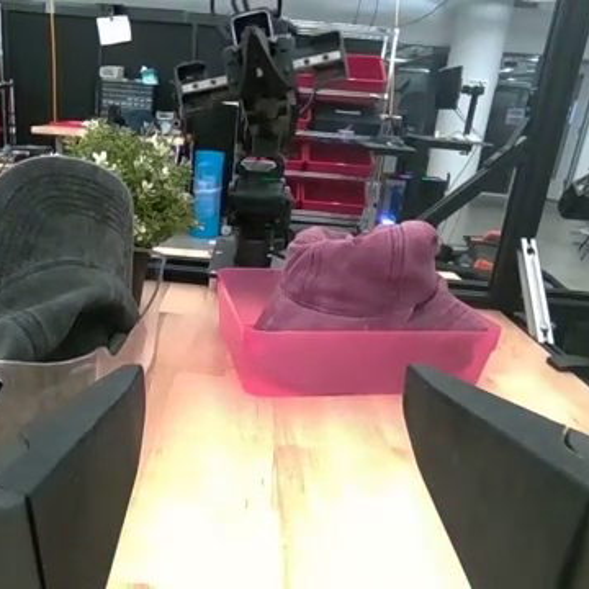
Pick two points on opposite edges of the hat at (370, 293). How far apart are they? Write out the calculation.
True size ~ 9.4 cm
Endpoints: (370, 233), (370, 329)
Size in the image = 329 - 233 = 96 px
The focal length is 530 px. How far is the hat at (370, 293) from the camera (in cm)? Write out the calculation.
Depth = focal length * true size / size in the image = 530 * 9.4 / 96 = 51.9 cm
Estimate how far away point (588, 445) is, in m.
0.069
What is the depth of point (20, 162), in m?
0.369
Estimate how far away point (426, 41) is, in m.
4.827
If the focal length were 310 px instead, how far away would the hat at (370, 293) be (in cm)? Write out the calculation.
Depth = focal length * true size / size in the image = 310 * 9.4 / 96 = 30.4 cm
